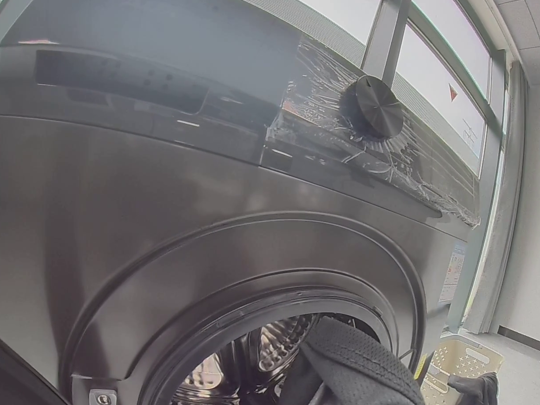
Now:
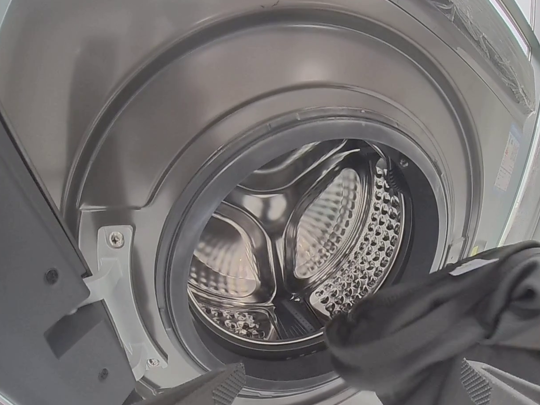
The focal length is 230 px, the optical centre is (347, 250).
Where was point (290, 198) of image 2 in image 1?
hidden
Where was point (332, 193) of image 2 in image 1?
hidden
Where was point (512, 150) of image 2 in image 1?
[457, 264]
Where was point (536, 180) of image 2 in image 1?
[496, 245]
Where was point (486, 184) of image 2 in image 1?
[430, 303]
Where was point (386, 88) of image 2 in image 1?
[324, 261]
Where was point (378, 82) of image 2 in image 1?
[317, 259]
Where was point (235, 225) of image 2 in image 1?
hidden
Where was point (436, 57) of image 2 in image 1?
[373, 221]
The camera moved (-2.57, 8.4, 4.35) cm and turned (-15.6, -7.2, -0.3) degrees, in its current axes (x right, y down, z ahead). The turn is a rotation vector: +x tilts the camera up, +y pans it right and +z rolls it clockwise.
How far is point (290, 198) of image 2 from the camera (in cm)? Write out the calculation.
Same point in image 1: hidden, so can't triangulate
Depth by eye ≈ 44.2 cm
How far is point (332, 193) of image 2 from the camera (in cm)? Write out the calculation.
Same point in image 1: hidden, so can't triangulate
Depth by eye ≈ 51.0 cm
